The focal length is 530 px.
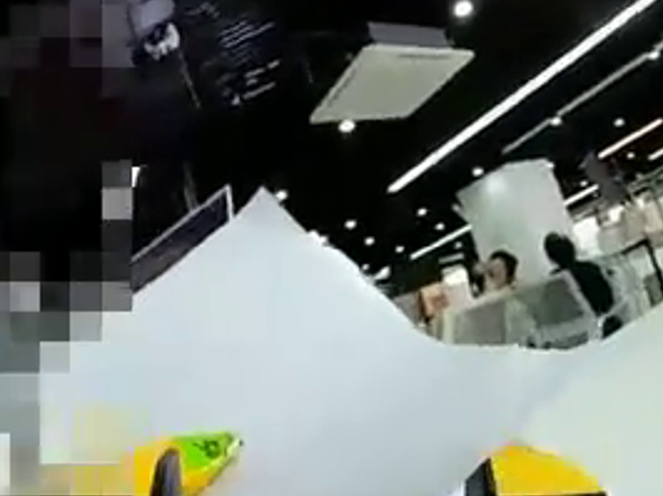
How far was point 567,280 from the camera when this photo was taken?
271.7 cm

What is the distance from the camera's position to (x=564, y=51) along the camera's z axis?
3.946 m

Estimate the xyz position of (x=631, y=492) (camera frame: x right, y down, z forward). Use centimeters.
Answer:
(17.1, 14.2, 24.0)

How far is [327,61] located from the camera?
10.497ft

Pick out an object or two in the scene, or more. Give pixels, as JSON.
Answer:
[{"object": "white sheet", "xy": [295, 357]}]

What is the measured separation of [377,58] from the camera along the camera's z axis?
10.040ft

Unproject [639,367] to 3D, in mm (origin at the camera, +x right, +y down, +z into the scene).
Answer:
(356, 144, 523)

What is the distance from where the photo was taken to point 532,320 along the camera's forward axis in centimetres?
296.7

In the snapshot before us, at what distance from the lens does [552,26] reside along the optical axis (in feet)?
11.801

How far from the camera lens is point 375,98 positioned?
3.527 metres

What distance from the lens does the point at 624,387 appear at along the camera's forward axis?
473 millimetres
